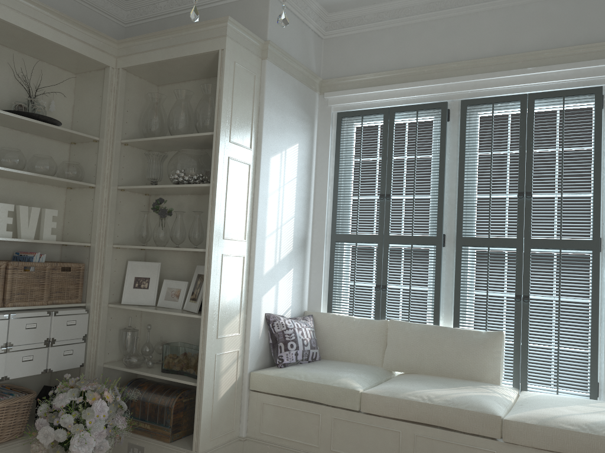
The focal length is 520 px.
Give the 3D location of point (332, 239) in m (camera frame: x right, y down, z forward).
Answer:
(0.24, 0.10, 4.06)

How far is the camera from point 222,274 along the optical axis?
3.23 metres

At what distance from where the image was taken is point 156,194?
390 centimetres

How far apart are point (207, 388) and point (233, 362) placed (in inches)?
10.6

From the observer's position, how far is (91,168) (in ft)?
12.1

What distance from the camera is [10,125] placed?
3.34 meters

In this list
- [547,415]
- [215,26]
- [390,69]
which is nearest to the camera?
[547,415]

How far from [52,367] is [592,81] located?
3.84 metres

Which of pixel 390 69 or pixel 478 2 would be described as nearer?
pixel 478 2

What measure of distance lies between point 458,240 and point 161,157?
7.01 feet

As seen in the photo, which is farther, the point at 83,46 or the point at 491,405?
the point at 83,46

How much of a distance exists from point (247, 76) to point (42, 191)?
163 centimetres

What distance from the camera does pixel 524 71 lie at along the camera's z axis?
348cm

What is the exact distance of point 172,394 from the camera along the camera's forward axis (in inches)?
129

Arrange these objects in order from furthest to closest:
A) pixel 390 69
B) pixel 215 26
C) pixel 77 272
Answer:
1. pixel 390 69
2. pixel 77 272
3. pixel 215 26

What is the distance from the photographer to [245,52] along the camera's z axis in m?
3.40

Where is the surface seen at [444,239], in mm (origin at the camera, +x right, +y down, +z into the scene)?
(1003, 94, 3697)

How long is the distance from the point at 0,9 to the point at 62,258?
165 cm

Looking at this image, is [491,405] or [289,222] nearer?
[491,405]

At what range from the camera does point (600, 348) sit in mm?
3210

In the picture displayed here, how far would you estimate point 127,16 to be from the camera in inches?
166

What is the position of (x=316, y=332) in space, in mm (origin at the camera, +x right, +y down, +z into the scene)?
(108, 794, 3923)

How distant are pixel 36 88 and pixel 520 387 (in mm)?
3766
